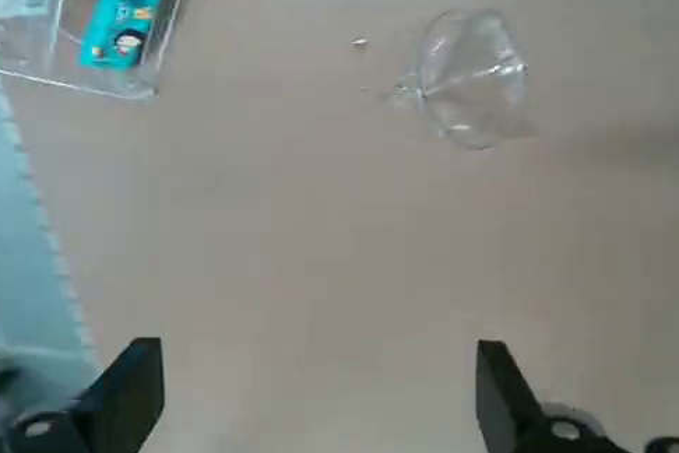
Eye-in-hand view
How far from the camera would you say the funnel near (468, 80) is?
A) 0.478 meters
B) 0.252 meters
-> A
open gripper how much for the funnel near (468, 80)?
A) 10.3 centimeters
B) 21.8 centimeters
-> A
